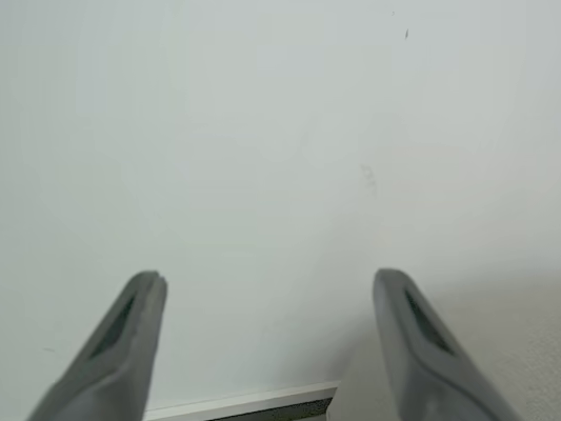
Prompt: Can you tell if the spot at pixel (403, 151) is closer to the camera than the spot at pixel (181, 188)?
Options: Yes | No
Response: No

Prompt: From the spot at pixel (307, 132), how far is the spot at pixel (49, 33)?
Options: 0.708 m | 0.441 m | 0.170 m | 0.274 m
Response: 0.274 m

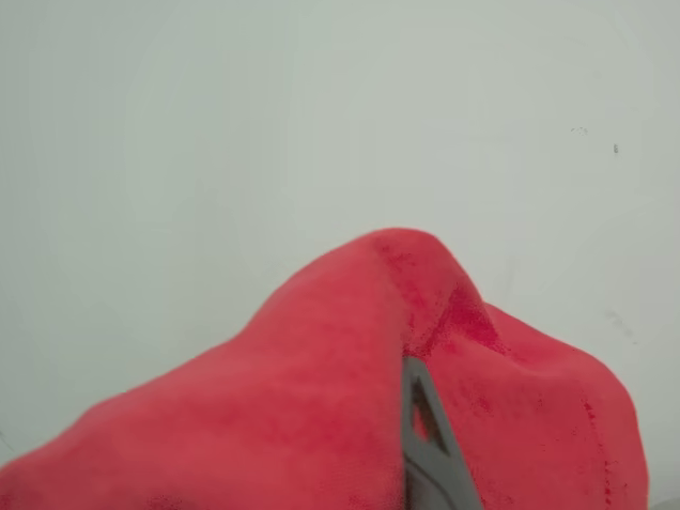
Prompt: Can you tell if the spot at pixel (185, 215) is closer to the camera than the spot at pixel (403, 42)?
Options: Yes | No
Response: No

Prompt: From the spot at pixel (185, 215), how far is the spot at pixel (403, 42)?
Options: 0.613 m | 0.152 m | 1.228 m | 0.306 m
Response: 0.306 m

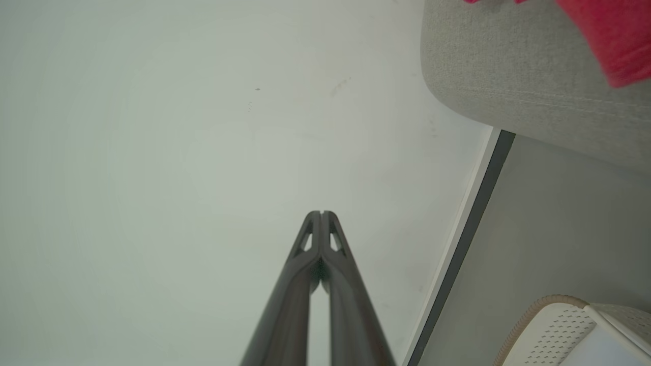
Prompt: Can you tell if the spot at pixel (414, 115) is closer to the camera than the spot at pixel (415, 306)?
Options: Yes | No
Response: Yes

Prompt: From the spot at pixel (415, 306), how far is the spot at pixel (497, 333)?
Options: 0.241 m | 0.135 m
Response: 0.241 m

